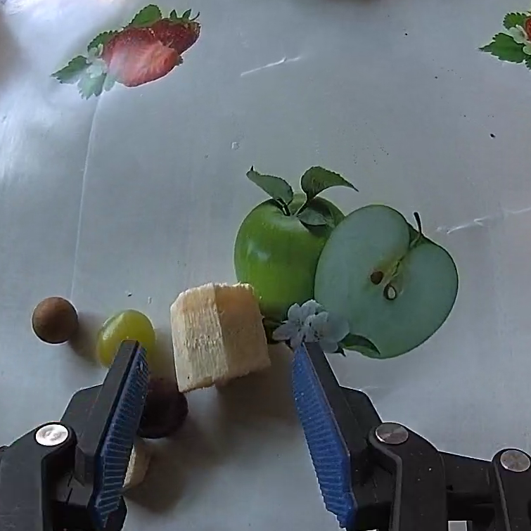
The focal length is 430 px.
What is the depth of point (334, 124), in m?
0.188
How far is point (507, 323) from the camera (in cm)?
13.4
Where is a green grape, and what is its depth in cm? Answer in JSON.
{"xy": [124, 326], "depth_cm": 16.6}
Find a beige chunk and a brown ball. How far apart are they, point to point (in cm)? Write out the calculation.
Beige chunk: pixel (217, 320), depth ≈ 14.3 cm
Brown ball: pixel (53, 316), depth ≈ 18.1 cm
Gap across the image ≈ 7.3 cm
Depth gap = 18.1 − 14.3 = 3.8 cm
Straight-line distance = √(gap across the image² + depth gap²) = √(7.3² + 3.8²) = 8.2 cm
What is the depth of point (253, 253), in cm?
17.8
